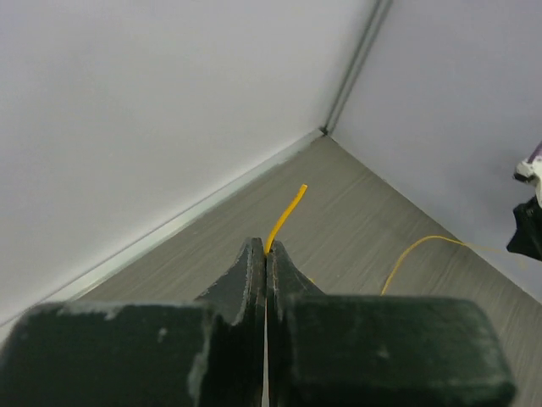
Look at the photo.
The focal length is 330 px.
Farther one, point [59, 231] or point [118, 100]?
point [59, 231]
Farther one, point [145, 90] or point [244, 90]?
point [244, 90]
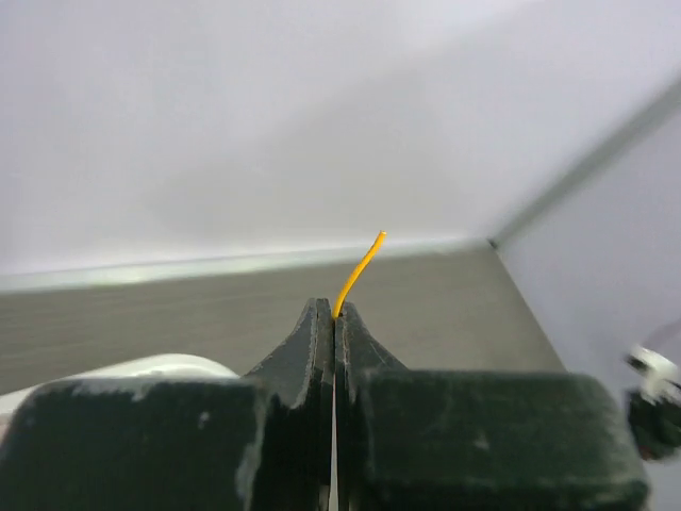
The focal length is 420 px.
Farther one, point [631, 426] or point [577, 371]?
point [577, 371]
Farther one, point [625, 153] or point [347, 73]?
point [625, 153]
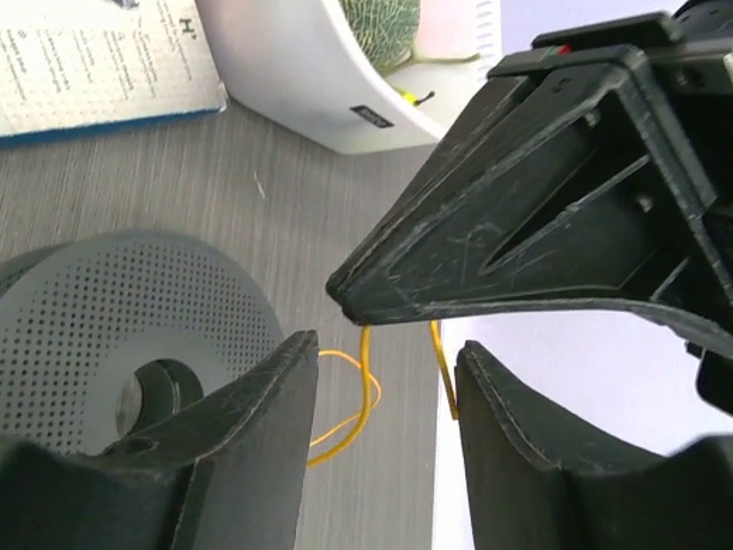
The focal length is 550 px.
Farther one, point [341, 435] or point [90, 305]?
point [341, 435]
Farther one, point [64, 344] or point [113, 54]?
point [113, 54]
